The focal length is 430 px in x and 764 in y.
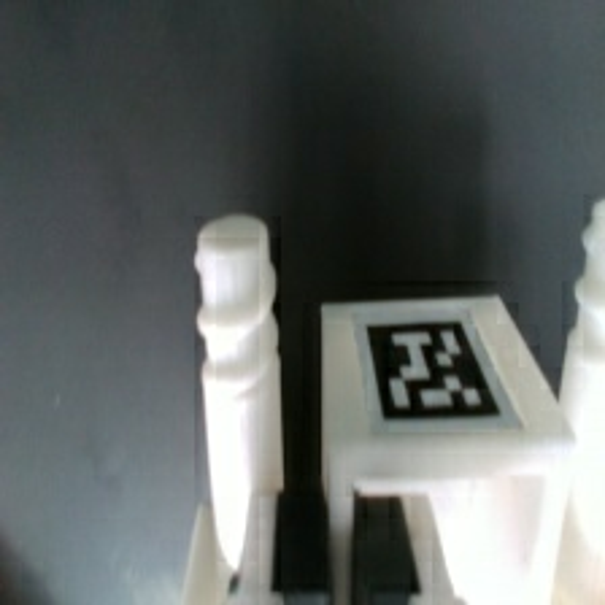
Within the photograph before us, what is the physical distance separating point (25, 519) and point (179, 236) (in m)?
0.075

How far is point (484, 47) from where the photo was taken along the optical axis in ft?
0.316

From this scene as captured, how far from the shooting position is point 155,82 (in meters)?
0.100

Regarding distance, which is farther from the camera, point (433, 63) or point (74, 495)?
point (74, 495)

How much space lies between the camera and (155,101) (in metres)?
0.101

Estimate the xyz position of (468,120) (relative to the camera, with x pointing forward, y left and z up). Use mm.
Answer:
(100, -38, 23)

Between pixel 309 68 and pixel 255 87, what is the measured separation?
0.51 inches

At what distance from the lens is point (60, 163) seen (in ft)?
0.345

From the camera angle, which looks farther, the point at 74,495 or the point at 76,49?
the point at 74,495

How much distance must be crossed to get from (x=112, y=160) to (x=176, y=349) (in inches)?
1.25

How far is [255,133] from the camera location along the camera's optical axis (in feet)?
0.336

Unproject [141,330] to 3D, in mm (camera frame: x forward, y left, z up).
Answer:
(116, 45, -5)

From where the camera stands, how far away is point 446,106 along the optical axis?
100mm

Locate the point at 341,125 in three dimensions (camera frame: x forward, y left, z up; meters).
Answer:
(0.102, -0.008, 0.023)

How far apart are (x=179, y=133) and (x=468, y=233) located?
72mm

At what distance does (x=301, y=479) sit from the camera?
12.6cm

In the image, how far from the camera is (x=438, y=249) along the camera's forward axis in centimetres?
10.8

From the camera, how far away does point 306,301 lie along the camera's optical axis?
0.369 feet

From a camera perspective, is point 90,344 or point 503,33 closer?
point 503,33

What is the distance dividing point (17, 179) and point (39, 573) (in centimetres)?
7.4
